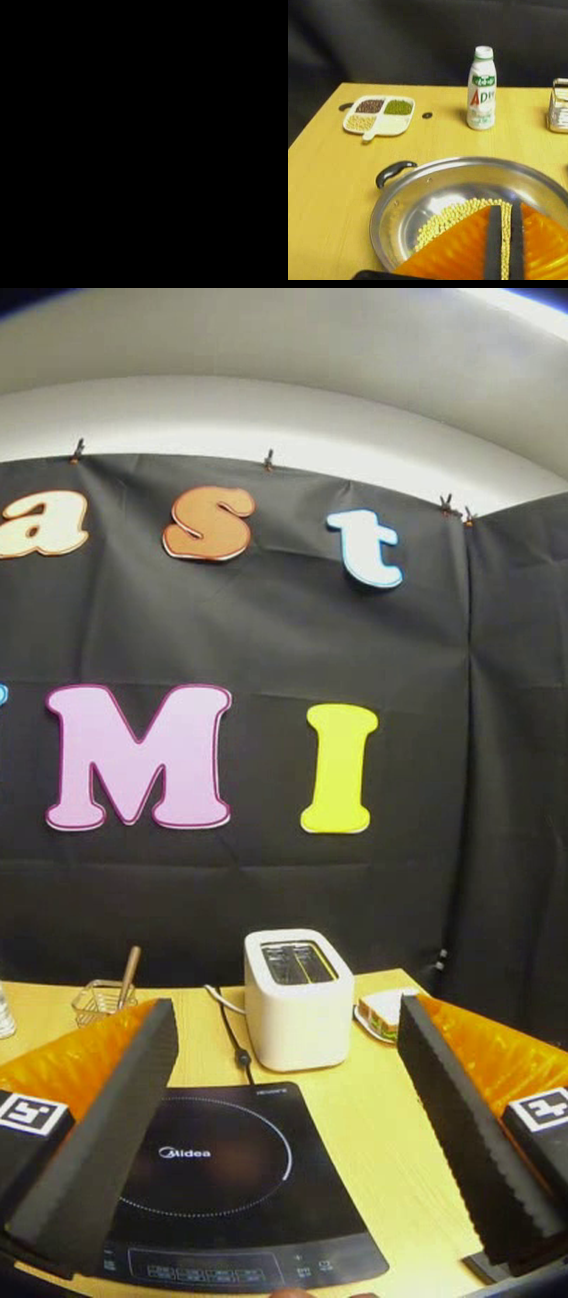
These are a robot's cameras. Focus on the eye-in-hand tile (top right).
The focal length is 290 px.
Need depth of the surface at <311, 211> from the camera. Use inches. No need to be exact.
The distance from the camera to the surface at <311, 211> is 18 in.
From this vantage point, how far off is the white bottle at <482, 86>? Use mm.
The camera sees the white bottle at <482, 86> at a depth of 575 mm.
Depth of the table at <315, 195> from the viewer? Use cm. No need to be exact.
In camera coordinates, the table at <315, 195> has a depth of 50 cm.
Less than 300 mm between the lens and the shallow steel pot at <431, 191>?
Nope
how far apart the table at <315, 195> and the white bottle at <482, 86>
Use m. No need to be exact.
The real-world distance between the table at <315, 195> and the white bottle at <482, 86> is approximately 0.42 m.
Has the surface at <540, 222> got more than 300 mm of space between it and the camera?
Nope
